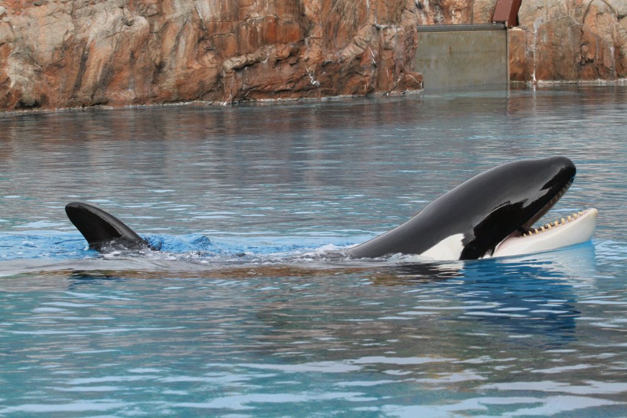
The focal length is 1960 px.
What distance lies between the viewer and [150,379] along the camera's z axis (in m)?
7.41

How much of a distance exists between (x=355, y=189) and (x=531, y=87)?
51.2 m

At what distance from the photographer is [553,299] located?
9883mm

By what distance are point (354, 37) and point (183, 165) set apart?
39275 mm

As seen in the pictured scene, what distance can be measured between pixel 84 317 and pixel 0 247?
4.56 m

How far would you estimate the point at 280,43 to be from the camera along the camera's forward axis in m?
61.8

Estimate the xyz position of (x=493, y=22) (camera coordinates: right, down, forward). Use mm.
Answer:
(7227, -7448, 78562)

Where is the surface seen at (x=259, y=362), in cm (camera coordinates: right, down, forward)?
(-21, 61, 777)

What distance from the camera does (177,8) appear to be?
200ft

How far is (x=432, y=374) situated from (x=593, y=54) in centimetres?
7298

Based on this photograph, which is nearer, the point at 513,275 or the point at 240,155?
the point at 513,275

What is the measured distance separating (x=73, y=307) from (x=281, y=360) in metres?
2.44

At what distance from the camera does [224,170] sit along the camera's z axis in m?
24.5

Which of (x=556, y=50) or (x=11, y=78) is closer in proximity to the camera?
(x=11, y=78)

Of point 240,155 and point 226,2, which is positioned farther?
point 226,2

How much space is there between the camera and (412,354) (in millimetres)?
7859

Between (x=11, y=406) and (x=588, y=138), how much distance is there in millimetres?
23540

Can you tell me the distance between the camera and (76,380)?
7410 mm

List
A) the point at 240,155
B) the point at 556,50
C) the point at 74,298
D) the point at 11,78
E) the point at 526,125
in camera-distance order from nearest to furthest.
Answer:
the point at 74,298 < the point at 240,155 < the point at 526,125 < the point at 11,78 < the point at 556,50

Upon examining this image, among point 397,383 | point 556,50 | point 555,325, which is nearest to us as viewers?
point 397,383

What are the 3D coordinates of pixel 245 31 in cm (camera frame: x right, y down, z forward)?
(-212, -556, 6144)

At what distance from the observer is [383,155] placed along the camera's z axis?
26.8 m

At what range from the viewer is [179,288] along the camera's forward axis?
35.5 feet
